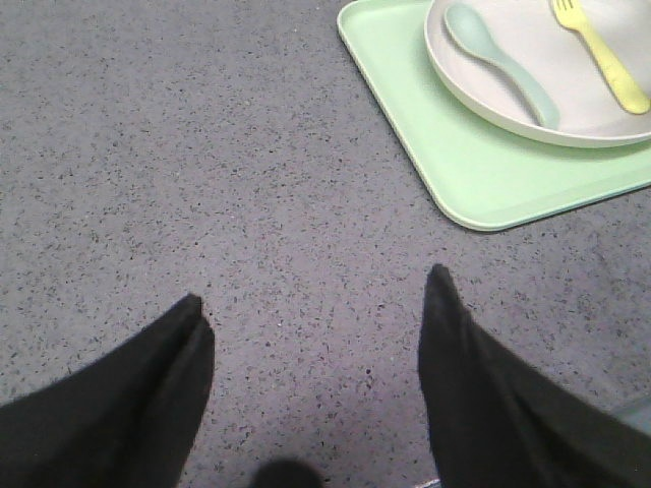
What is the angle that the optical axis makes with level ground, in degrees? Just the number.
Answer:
58
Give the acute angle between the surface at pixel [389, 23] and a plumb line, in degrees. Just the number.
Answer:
89
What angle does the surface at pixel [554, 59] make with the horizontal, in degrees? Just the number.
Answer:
1
